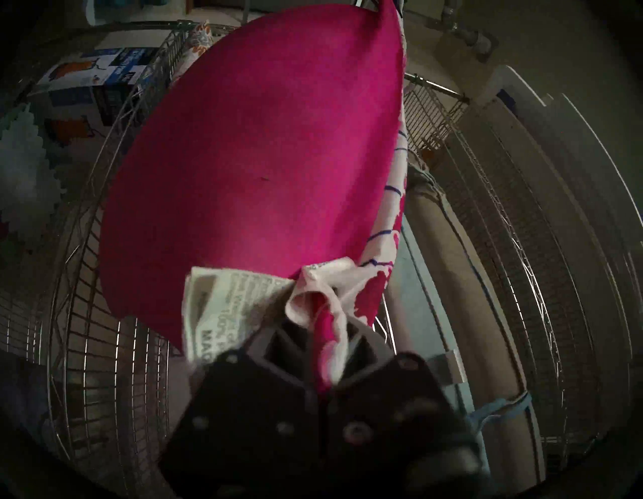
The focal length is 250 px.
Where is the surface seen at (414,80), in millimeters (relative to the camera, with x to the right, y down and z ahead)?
(320, -542, 748)

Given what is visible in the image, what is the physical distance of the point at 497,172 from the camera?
2.421 feet

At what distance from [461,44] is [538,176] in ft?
8.326

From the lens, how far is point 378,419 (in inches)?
2.13

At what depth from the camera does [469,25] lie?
1.956m

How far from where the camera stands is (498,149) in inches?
28.69

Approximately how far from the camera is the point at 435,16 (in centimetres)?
207.6

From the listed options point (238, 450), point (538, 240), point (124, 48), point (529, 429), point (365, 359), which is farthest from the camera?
point (538, 240)

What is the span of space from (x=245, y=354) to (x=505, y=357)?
409mm

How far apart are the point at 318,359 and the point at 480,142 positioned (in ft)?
3.291

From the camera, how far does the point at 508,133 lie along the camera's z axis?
2.280 ft

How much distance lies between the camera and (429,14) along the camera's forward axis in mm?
2067

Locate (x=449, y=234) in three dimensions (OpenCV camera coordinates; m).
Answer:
(0.237, -0.016, 0.426)

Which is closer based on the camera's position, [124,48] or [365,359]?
[365,359]

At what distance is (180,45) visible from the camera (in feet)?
1.637

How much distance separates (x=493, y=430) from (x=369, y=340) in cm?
36.7

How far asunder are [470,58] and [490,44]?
0.877ft

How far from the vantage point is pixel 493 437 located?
266 millimetres

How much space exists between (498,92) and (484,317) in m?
0.885

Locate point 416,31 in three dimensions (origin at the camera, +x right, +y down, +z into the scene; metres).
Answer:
(1.073, -2.304, 2.264)

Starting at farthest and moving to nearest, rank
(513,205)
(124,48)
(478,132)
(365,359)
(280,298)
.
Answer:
(478,132), (513,205), (124,48), (280,298), (365,359)

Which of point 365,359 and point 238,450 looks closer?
point 238,450
